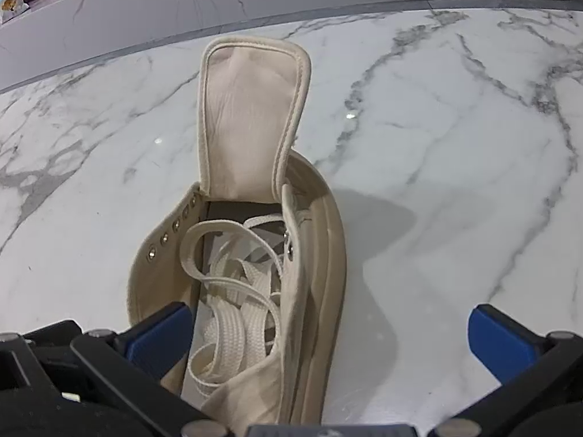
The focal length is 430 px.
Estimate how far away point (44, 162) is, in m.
0.442
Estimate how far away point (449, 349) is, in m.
0.256
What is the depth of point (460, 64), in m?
0.463
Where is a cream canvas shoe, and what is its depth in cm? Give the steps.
Pixel: (252, 246)
Opposite edges: (164, 220), (345, 255)
Size in the image = √((345 − 164)² + (255 − 220)²) = 184 px
True size ≈ 11.8 cm
Distance from the camera = focal length × true size / size in the image = 430 × 11.8 / 184 = 27.6 cm
